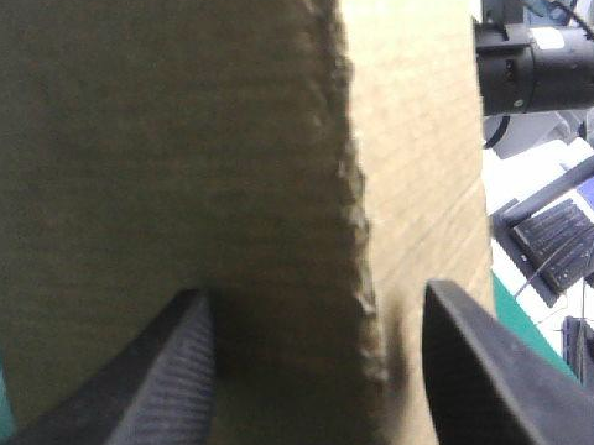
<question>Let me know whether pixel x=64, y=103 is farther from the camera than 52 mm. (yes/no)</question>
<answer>Yes</answer>
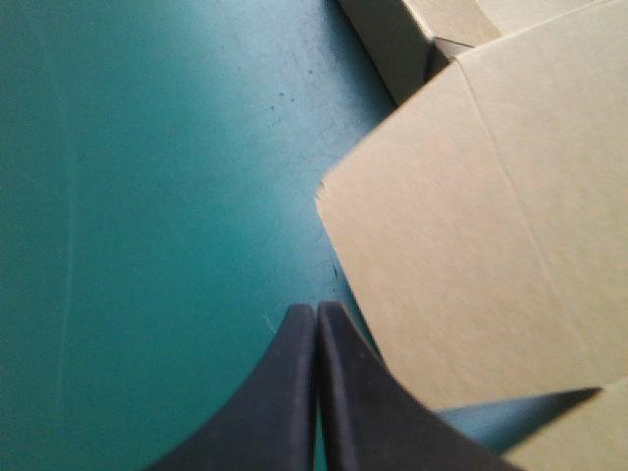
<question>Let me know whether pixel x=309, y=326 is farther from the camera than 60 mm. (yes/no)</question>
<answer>Yes</answer>
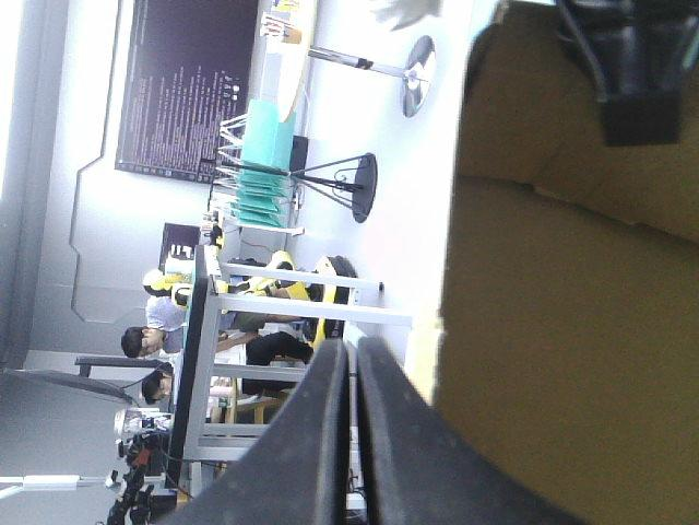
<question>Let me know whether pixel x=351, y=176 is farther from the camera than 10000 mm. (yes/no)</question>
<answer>No</answer>
